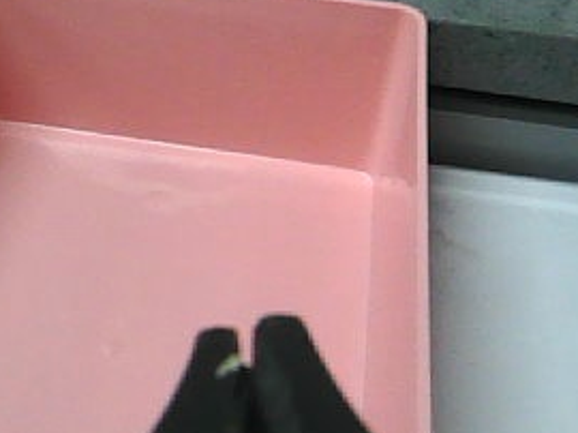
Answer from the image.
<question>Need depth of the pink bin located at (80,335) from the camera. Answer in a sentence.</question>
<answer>The depth of the pink bin located at (80,335) is 17.8 inches.</answer>
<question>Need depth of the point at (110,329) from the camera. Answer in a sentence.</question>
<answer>The depth of the point at (110,329) is 17.9 inches.</answer>
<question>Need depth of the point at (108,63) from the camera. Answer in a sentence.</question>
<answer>The depth of the point at (108,63) is 20.8 inches.</answer>
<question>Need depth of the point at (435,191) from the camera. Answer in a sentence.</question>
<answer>The depth of the point at (435,191) is 22.0 inches.</answer>
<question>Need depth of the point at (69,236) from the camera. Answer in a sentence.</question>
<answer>The depth of the point at (69,236) is 19.6 inches.</answer>
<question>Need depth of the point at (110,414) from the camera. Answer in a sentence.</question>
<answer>The depth of the point at (110,414) is 16.7 inches.</answer>
